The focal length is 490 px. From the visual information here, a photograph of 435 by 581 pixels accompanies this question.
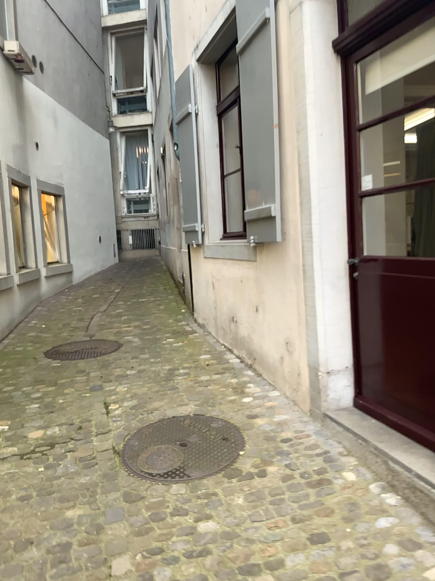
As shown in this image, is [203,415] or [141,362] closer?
[203,415]

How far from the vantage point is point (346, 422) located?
2729 mm

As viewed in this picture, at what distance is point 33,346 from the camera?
4866 millimetres

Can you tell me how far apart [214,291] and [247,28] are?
237 centimetres

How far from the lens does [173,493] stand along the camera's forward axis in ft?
7.83

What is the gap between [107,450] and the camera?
282cm

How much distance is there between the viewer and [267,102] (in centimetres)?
310

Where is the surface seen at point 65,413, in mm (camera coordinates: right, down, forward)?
(-1025, 828, 3322)

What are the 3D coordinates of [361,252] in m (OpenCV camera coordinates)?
(0.84, -0.22, 2.83)

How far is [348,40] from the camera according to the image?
2.62 metres

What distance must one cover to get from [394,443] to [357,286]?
2.93 feet

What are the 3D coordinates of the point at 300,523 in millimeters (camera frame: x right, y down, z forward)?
(356, 1004, 2130)

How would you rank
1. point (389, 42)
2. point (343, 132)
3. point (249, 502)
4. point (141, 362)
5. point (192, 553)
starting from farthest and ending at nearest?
1. point (141, 362)
2. point (343, 132)
3. point (389, 42)
4. point (249, 502)
5. point (192, 553)

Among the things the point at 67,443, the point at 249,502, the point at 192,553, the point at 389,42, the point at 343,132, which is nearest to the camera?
the point at 192,553

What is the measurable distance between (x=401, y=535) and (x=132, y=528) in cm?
114

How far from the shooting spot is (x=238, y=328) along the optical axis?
14.0 ft

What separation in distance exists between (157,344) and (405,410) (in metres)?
2.73

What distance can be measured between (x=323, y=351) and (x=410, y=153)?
4.59 ft

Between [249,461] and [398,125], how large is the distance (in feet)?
7.27

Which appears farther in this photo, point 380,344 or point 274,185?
point 274,185

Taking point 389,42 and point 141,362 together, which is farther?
point 141,362

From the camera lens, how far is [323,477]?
2.43 metres

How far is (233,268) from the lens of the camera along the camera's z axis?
4225 mm
